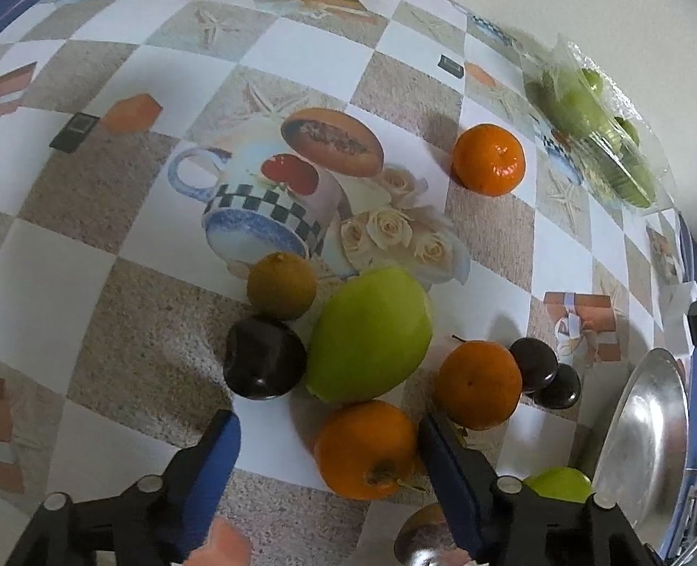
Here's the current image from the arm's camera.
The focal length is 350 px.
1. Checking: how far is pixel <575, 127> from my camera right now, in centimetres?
About 23.6 cm.
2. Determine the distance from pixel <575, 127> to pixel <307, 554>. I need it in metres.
About 0.354 m.
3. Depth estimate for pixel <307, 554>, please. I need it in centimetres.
About 11.0 cm.
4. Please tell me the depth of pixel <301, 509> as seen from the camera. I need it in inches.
About 4.6 in.
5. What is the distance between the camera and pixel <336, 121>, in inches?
About 6.7 in.
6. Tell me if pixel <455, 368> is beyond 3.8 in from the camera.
Yes.
